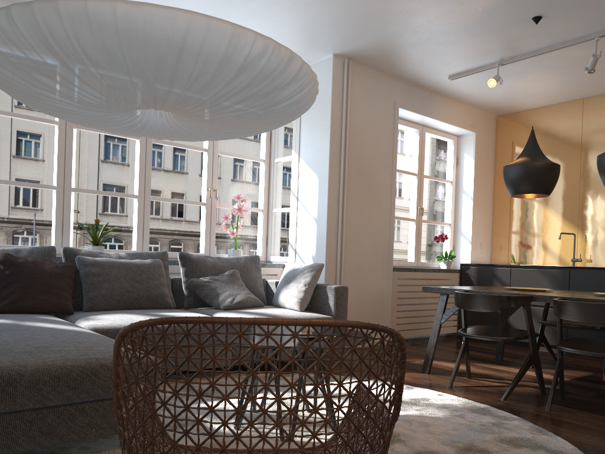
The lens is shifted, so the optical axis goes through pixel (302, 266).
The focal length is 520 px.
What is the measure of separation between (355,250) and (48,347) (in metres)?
3.39

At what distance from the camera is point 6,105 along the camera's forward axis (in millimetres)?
51127

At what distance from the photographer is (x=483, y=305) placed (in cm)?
341

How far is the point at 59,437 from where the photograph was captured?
6.55 feet

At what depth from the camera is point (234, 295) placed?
4.20 m

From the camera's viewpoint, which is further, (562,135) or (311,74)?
(562,135)

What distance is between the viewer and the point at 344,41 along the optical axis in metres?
4.61

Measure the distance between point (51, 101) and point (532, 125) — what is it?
575 cm

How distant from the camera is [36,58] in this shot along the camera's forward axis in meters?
1.82

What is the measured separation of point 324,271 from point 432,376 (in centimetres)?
147

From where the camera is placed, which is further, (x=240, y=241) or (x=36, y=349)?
(x=240, y=241)

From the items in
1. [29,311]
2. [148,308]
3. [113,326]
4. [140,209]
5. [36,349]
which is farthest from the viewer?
[140,209]

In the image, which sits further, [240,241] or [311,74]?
[240,241]

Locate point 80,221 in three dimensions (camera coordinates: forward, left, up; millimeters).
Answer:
(51167, 21785, 4340)

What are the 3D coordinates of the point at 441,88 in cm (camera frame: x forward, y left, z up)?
(572, -152, 195)

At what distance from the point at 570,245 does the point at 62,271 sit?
5.26m

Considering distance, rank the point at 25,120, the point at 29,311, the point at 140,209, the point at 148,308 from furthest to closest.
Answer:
the point at 25,120 → the point at 140,209 → the point at 148,308 → the point at 29,311

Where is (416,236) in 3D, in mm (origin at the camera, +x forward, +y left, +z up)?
(6115, -1338, 353)

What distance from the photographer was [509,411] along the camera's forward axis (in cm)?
307

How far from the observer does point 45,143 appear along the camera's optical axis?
171 feet

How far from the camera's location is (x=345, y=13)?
4.08 m

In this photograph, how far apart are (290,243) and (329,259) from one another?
21.8 inches

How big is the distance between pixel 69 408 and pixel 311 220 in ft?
11.0
